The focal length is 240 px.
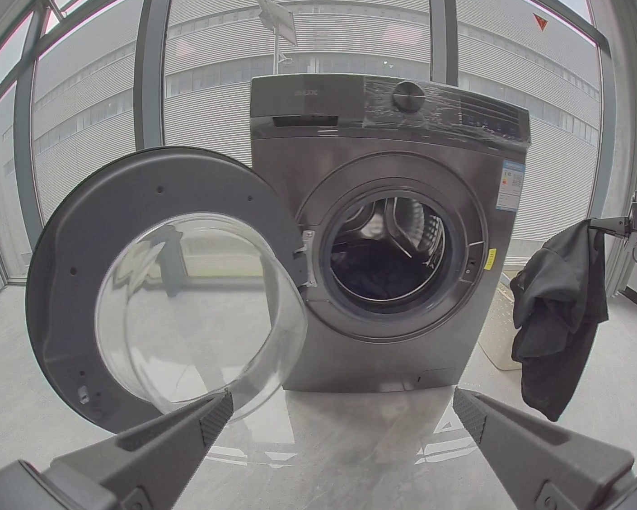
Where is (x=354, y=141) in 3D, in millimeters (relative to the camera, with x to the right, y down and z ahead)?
(64, -212, 417)

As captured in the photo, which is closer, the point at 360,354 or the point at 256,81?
the point at 256,81

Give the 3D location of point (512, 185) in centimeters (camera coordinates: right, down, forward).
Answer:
(42.2, -16.4, 41.6)

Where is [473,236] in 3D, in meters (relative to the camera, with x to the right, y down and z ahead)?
(0.349, -0.047, 0.472)

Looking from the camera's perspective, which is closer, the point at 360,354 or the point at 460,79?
the point at 360,354

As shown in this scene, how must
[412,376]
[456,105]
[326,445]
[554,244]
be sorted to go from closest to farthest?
[554,244] < [456,105] < [326,445] < [412,376]

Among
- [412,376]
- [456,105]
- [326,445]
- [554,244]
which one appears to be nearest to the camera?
[554,244]

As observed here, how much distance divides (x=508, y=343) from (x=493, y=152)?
0.67 metres

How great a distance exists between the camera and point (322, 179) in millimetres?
451

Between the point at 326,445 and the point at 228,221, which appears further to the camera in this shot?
the point at 326,445

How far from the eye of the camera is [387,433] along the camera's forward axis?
537 mm

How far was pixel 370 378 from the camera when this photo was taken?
0.64 m

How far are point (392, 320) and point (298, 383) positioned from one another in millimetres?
353

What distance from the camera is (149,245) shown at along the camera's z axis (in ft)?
0.80

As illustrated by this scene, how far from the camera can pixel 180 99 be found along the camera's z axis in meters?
1.06

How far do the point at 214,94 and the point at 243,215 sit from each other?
1.14m

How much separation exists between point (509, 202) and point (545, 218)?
1374 mm

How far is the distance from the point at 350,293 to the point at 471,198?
0.38 metres

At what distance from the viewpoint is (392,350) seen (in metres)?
0.59

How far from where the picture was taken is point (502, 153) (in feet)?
1.29

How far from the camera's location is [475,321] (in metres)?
0.55

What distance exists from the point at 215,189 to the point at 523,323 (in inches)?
21.46

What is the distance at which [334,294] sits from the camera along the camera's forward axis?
0.55 meters
